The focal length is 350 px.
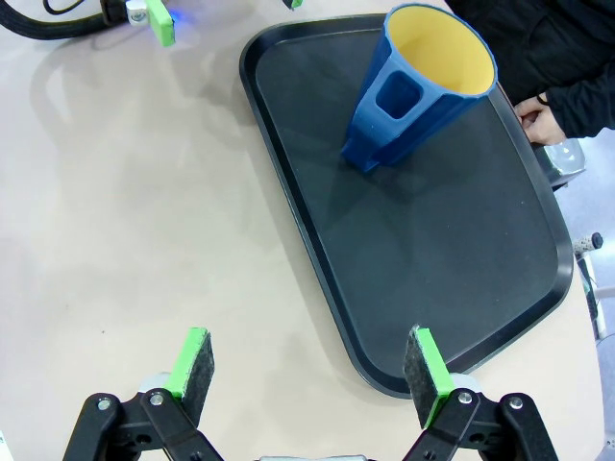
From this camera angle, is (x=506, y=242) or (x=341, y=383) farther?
(x=506, y=242)

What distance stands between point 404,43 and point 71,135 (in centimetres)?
27.9

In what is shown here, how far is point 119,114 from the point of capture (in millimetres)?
255

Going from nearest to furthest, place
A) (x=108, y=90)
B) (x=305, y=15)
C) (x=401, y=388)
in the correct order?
(x=401, y=388)
(x=108, y=90)
(x=305, y=15)

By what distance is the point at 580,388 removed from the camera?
27.4 centimetres

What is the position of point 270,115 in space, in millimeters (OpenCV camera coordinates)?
(-32, -101, 273)

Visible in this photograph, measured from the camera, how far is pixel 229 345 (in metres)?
0.233

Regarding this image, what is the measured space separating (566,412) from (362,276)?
28.9cm

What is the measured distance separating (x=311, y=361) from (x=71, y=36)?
39.1cm

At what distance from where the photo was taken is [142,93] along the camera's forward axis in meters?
0.262

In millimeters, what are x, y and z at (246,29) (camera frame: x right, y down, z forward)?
(-61, -205, 293)

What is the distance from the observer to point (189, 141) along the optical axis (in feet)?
0.853

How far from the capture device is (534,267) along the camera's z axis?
28.7 cm

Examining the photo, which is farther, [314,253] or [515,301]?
[515,301]

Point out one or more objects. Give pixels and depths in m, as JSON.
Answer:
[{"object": "mug", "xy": [424, 86], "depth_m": 0.163}, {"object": "tray", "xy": [431, 259], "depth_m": 0.269}]

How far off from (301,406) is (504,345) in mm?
176

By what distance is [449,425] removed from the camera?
75 mm

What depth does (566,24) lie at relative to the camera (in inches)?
11.57
